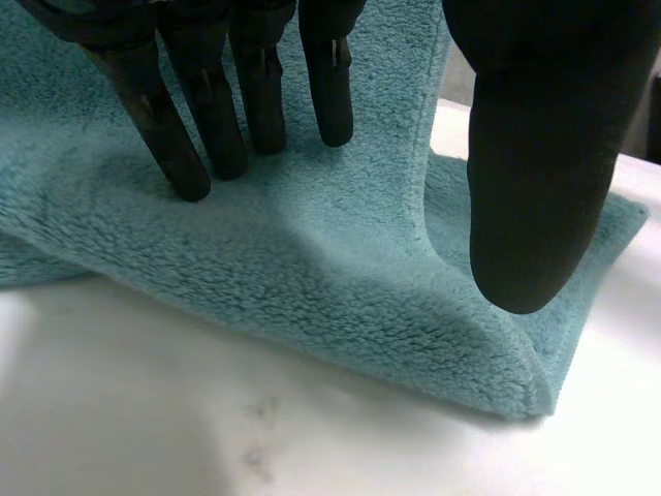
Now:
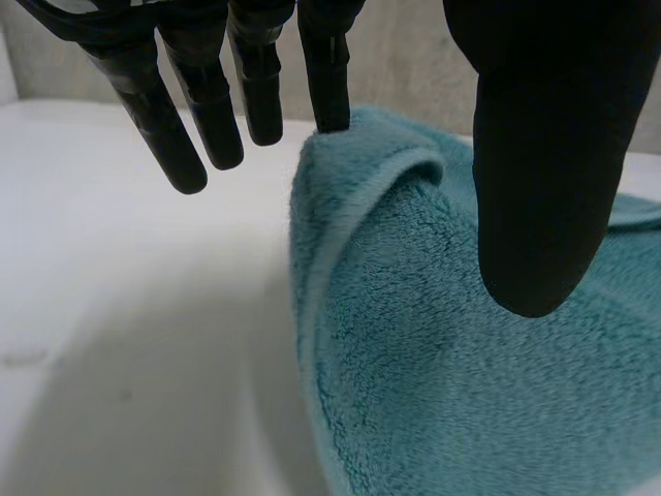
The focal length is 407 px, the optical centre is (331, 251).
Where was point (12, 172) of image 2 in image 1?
out of view
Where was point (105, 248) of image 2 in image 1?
out of view
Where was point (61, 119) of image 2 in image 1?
out of view
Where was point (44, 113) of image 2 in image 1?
out of view
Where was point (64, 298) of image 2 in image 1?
out of view
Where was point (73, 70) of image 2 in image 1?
out of view
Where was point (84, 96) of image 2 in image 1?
out of view
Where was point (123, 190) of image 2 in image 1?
out of view
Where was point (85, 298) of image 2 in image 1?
out of view
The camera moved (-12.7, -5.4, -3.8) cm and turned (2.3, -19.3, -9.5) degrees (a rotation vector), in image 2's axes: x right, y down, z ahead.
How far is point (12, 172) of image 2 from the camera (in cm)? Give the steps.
In image 1: out of view, so can't triangulate
Estimated depth ≈ 38.9 cm
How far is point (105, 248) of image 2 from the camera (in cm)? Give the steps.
In image 1: out of view, so can't triangulate
Estimated depth ≈ 29.8 cm
